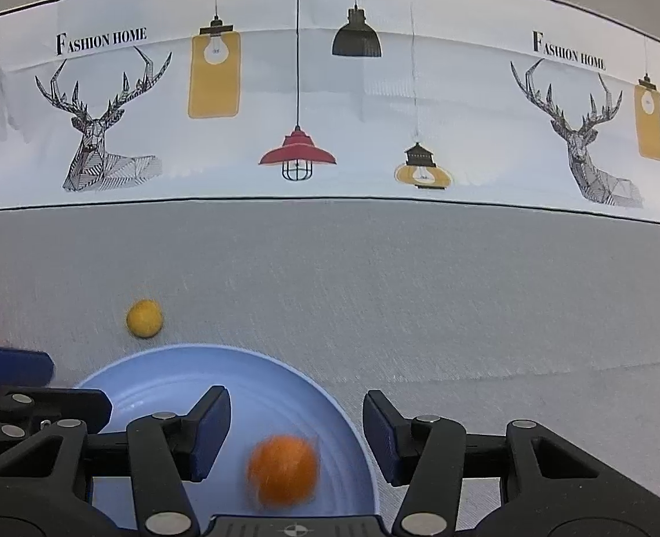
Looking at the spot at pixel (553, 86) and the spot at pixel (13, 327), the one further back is the spot at pixel (553, 86).
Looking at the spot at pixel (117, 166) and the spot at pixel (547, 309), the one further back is the spot at pixel (117, 166).
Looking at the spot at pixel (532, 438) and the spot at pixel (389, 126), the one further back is the spot at pixel (389, 126).
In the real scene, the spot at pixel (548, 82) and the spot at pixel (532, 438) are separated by 55.6 cm, point to point.
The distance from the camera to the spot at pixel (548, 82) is 48.8 cm.
